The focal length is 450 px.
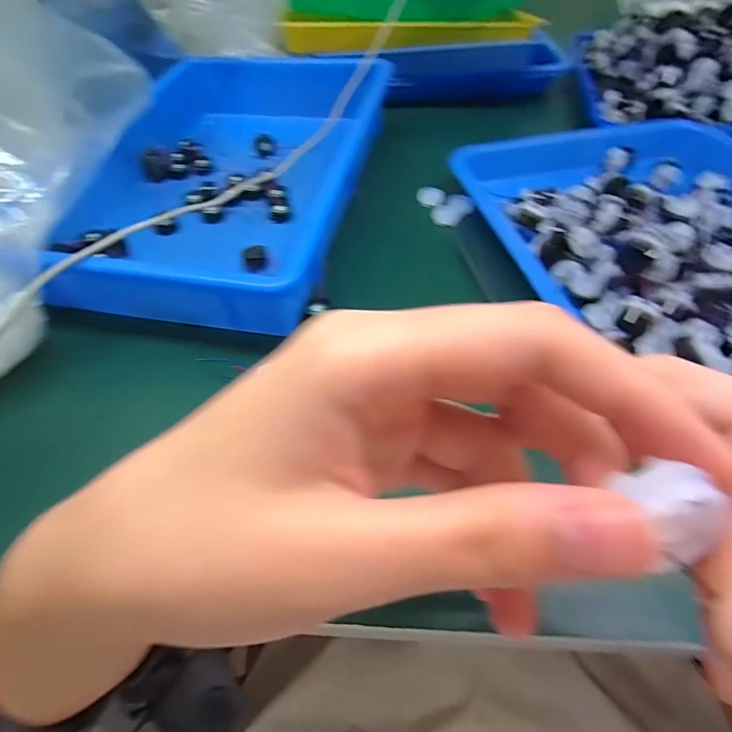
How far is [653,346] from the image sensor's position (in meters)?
0.281

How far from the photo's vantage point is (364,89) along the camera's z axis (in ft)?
1.521

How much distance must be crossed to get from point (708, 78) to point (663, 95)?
0.153ft

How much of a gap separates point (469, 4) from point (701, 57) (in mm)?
350

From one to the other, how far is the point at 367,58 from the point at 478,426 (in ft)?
1.529

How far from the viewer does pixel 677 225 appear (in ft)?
1.069

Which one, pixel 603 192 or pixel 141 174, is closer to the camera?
pixel 603 192

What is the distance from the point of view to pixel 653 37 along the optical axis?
0.512 metres

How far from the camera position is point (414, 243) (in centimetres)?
39.1

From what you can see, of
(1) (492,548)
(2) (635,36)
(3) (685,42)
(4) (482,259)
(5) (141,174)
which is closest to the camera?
(1) (492,548)

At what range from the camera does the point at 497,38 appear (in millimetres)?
566

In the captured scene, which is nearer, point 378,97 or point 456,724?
point 456,724

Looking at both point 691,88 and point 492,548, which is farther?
point 691,88

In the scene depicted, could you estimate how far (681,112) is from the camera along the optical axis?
48.0 centimetres

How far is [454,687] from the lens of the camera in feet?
1.010

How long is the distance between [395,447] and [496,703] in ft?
0.913

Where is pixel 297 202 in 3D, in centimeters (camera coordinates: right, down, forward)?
(-6.5, -15.2, 41.5)

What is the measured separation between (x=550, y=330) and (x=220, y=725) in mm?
186

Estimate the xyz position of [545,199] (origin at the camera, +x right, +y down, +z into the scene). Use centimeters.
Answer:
(15.2, -14.1, 39.0)

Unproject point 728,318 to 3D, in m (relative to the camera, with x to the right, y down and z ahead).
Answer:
(0.227, -0.030, 0.293)

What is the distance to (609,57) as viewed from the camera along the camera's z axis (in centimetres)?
55.3

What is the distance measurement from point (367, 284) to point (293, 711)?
1.025 ft

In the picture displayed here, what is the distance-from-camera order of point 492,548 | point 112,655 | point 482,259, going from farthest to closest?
point 482,259
point 112,655
point 492,548
